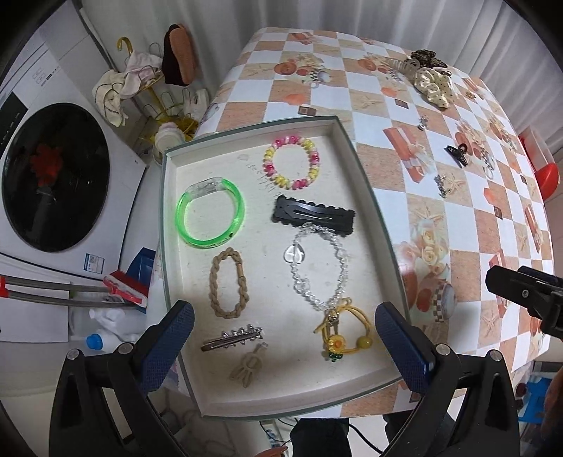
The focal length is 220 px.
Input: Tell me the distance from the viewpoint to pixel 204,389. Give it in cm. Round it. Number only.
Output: 17
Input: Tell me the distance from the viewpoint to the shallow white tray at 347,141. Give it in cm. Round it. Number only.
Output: 21
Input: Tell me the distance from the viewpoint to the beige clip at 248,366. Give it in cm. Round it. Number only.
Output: 18
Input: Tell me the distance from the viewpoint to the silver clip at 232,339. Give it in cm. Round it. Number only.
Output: 19
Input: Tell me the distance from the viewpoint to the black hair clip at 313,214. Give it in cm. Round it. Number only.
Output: 21
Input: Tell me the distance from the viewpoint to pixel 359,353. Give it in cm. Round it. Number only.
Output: 19
